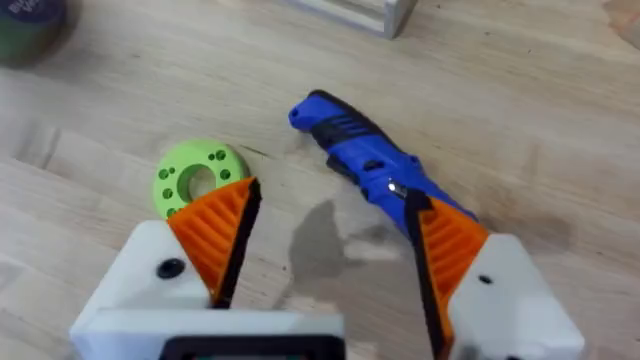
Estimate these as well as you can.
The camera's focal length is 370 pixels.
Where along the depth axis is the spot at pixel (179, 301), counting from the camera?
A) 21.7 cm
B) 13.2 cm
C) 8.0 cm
B
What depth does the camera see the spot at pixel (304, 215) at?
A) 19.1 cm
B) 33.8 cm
B
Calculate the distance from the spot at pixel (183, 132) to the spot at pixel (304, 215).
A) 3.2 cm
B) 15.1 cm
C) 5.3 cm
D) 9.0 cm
B
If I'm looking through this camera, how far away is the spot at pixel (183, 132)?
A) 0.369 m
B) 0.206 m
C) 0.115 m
A
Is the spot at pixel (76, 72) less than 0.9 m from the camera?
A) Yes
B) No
A
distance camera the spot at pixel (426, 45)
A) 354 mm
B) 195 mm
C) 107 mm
A
